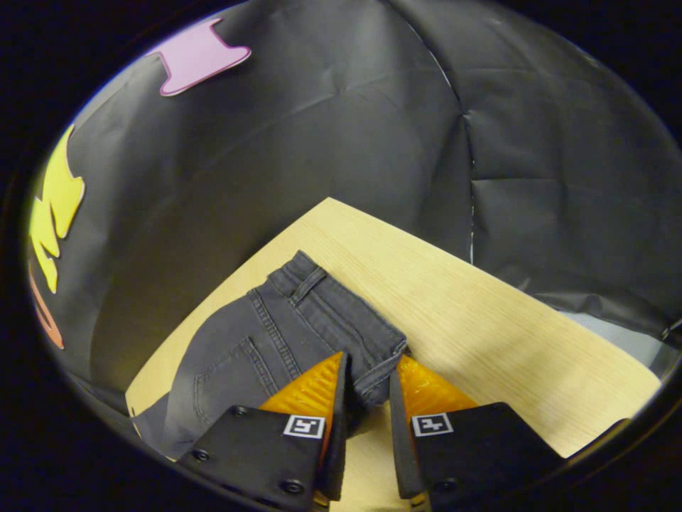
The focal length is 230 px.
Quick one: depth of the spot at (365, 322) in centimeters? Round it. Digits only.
15
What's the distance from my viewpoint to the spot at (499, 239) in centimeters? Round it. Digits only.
56
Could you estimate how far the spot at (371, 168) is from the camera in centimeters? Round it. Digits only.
43
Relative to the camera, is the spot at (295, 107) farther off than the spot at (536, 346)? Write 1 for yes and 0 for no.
1
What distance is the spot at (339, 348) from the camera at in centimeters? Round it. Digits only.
15
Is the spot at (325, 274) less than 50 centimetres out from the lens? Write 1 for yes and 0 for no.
1
